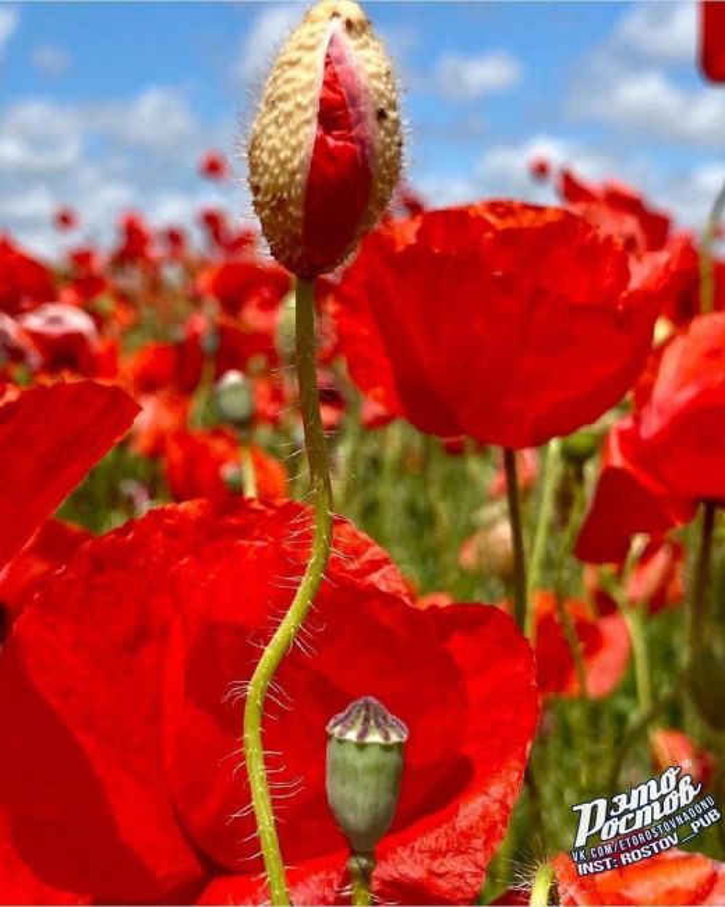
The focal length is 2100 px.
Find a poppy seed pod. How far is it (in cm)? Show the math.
Location: (364, 770)
Edge pixels: (361, 853), (367, 696)
Size in pixels = √((367 − 361)² + (853 − 696)²) = 157 px
Real size ≈ 2.0 cm
Depth = focal length × real size ÷ size in pixels = 2100 × 2.0 ÷ 157 = 26.8 cm
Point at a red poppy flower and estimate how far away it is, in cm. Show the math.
Location: (495, 323)
Edge pixels: (336, 314), (651, 328)
Size in pixels = √((651 − 336)² + (328 − 314)²) = 315 px
Real size ≈ 5.7 cm
Depth = focal length × real size ÷ size in pixels = 2100 × 5.7 ÷ 315 = 38.0 cm
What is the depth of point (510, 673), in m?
0.302
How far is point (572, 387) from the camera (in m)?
0.372
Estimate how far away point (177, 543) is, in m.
0.309
